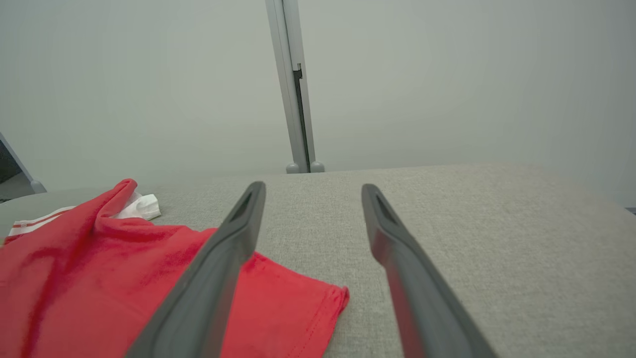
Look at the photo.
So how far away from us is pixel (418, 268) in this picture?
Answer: ~3 in
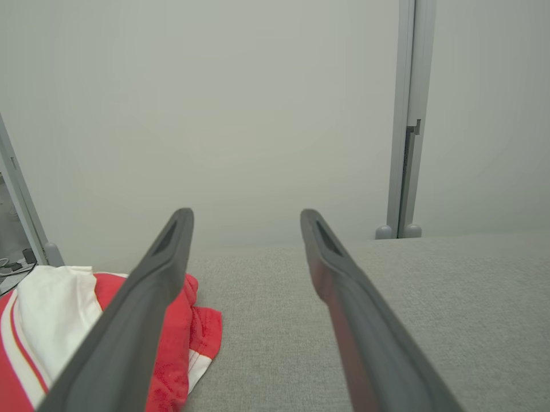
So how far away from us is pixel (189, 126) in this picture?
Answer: ~26 in
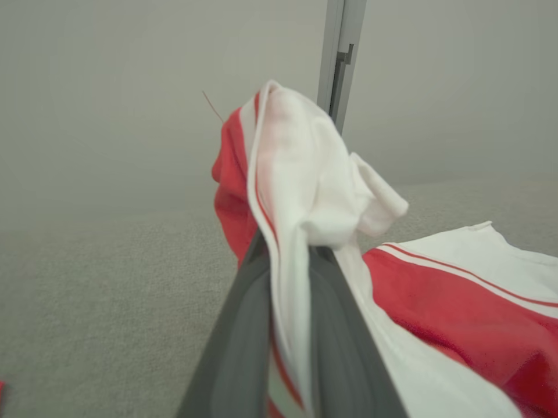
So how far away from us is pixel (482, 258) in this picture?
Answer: ~10 in
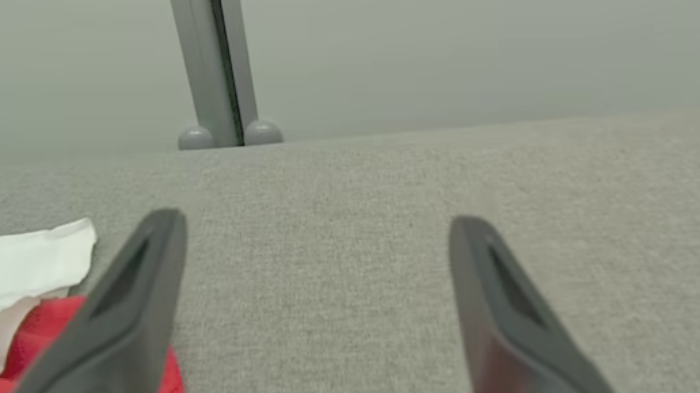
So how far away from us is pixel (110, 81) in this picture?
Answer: ~26 in
